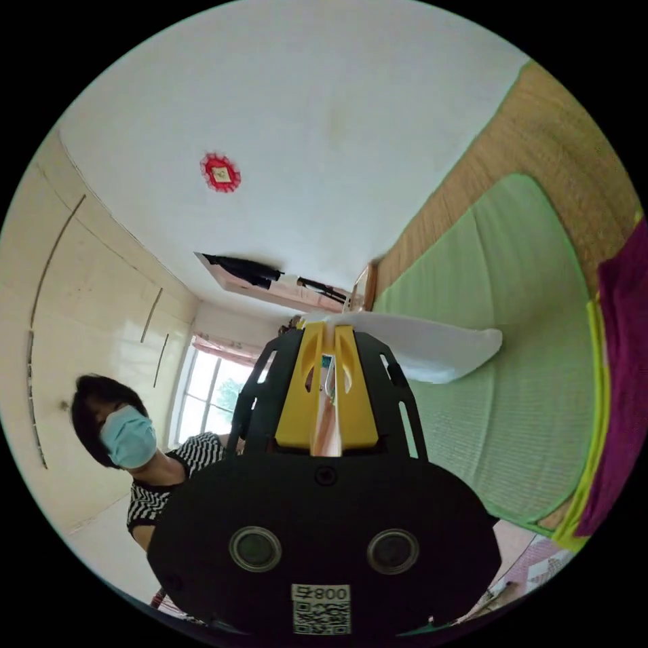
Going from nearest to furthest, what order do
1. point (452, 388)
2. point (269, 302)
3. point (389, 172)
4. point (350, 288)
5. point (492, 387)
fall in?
1. point (492, 387)
2. point (452, 388)
3. point (389, 172)
4. point (350, 288)
5. point (269, 302)

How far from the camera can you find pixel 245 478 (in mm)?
41

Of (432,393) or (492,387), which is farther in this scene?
(432,393)

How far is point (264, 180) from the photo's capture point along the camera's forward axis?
0.898 m

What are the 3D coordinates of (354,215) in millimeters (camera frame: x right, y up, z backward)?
(184, 665, -1052)

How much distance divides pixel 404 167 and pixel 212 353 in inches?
179.25

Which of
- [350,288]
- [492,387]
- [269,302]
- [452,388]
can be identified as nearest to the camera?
[492,387]

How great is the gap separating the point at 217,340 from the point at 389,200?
4.181m

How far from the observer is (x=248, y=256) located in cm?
180.1

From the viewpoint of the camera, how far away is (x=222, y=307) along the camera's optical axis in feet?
13.194

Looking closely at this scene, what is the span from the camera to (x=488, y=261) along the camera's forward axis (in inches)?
15.47

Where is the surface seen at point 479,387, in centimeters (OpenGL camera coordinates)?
(35.9, -14.5, -33.6)

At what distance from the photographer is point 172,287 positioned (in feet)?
9.599

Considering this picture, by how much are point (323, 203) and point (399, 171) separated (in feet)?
1.589

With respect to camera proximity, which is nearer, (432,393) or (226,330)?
(432,393)

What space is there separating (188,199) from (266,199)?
0.691 m

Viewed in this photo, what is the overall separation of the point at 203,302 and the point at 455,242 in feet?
15.689

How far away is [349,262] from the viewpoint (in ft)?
5.068

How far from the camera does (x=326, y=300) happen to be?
2681mm

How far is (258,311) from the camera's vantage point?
12.166 ft

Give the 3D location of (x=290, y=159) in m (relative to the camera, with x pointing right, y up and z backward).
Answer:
(-0.175, 0.834, -0.744)

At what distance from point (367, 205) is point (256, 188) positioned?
67.9 centimetres

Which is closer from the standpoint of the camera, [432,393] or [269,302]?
[432,393]
